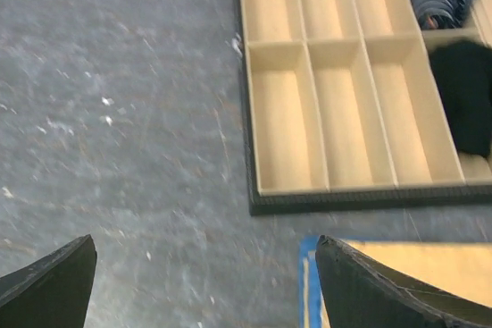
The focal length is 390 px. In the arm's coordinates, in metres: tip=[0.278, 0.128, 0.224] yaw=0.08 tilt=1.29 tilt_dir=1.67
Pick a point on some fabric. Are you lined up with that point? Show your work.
Fabric: pixel (472, 71)
Where the gripper would land if it went straight down: (220, 312)
Gap right in the image ≈ 0.230 m
Gap up in the image ≈ 0.197 m
Image right, in the arm's axes = (cos(yaw), sin(yaw)) = (cos(0.08), sin(0.08)) = (0.997, 0.080)
Image up, in the arm's axes = (-sin(yaw), cos(yaw)) = (-0.080, 0.997)
Move = gap right * image right + gap up * image up = 0.230 * (0.997, 0.080) + 0.197 * (-0.080, 0.997) = (0.214, 0.215) m
Target = tip + move = (0.278, 0.128) + (0.214, 0.215) = (0.492, 0.343) m
Length of the move = sqrt(0.214^2 + 0.215^2) = 0.303 m
Lined up (within 0.02 m)? 0.303 >= 0.02, so no
